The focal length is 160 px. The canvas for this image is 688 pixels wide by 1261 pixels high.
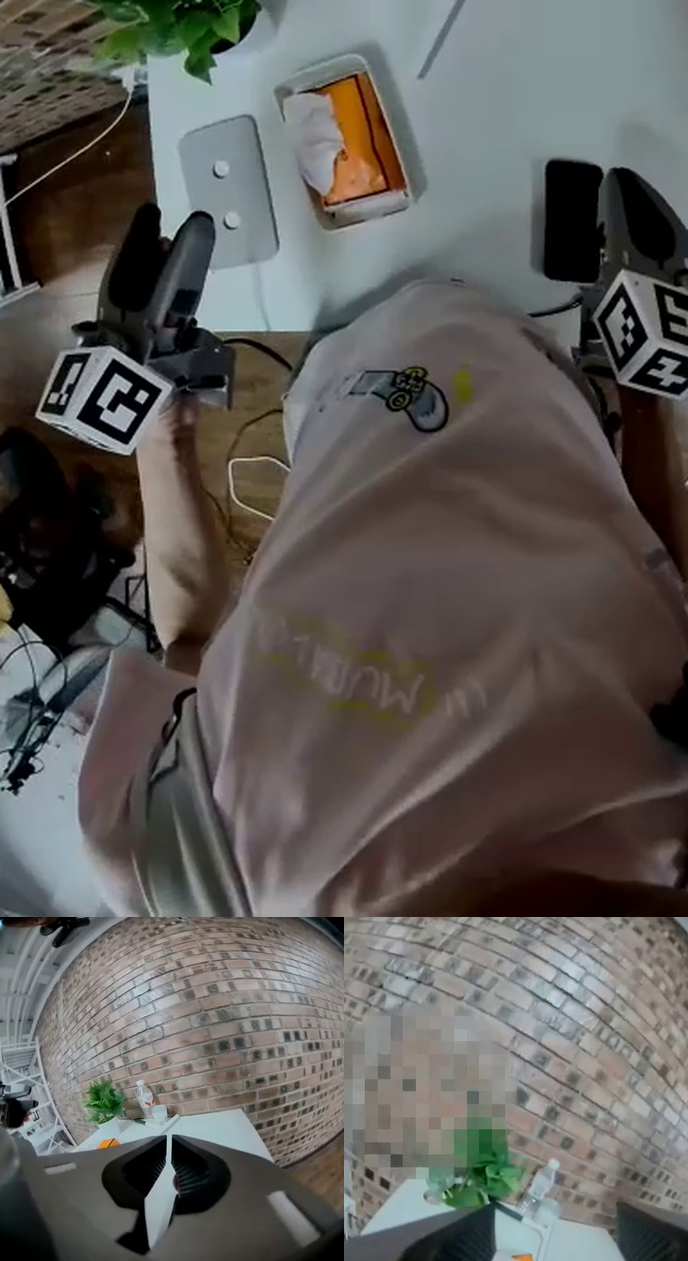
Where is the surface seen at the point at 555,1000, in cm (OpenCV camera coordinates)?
(10.4, -25.7, 45.1)

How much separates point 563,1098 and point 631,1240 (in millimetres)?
428

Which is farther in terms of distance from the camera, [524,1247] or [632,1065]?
[632,1065]

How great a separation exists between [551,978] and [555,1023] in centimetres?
13.9

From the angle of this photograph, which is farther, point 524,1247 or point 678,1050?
point 678,1050

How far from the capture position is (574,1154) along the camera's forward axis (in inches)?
18.42

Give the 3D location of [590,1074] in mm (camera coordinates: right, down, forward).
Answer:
(217, -50, 461)

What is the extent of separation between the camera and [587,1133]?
467mm

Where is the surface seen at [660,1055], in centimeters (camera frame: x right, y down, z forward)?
(49.9, -14.8, 46.1)

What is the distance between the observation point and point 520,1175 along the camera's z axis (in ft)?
1.226

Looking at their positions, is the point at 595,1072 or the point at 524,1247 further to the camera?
the point at 595,1072

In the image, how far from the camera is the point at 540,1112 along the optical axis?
0.462 meters

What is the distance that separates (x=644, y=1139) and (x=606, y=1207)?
0.318 meters

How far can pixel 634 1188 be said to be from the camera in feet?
1.570

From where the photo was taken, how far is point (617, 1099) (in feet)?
1.526

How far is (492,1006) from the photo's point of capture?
44.9cm

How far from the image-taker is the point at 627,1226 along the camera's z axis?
0.166 feet

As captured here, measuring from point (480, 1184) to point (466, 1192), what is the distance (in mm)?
36

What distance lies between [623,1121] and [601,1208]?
0.371m

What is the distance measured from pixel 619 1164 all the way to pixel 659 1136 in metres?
0.212

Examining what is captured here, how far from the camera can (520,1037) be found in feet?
1.489
